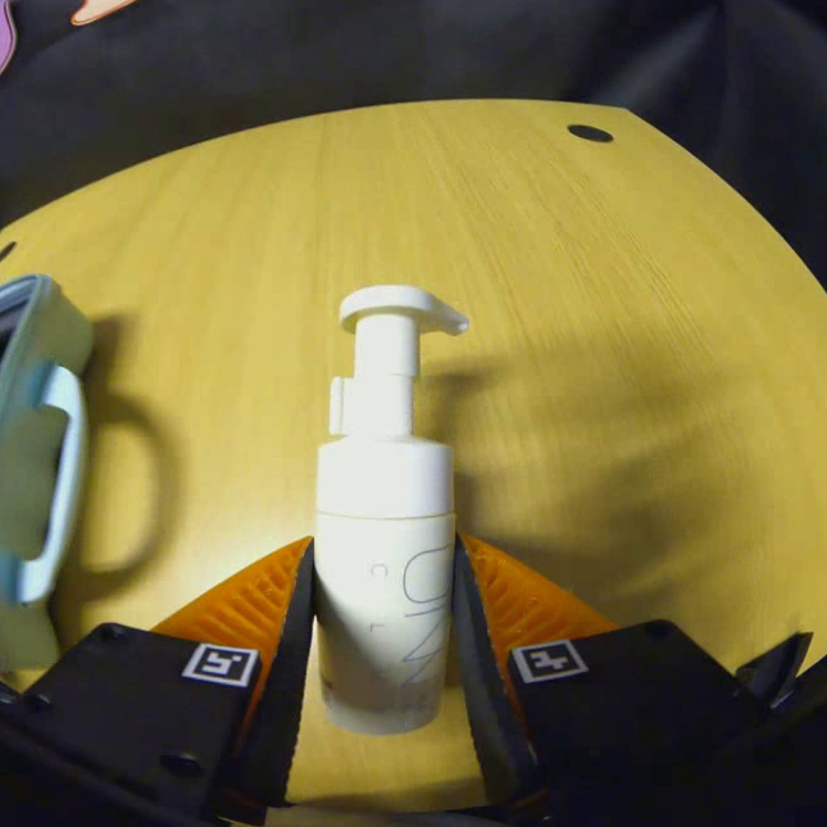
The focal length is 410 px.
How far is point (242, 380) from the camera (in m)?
0.230
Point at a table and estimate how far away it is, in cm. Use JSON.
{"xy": [616, 340], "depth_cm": 21.6}
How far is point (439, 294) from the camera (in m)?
0.247
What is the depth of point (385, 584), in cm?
10.6
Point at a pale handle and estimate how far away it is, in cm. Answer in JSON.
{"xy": [71, 471], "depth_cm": 14.3}
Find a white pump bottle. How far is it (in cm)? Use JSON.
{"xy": [385, 545], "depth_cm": 10.9}
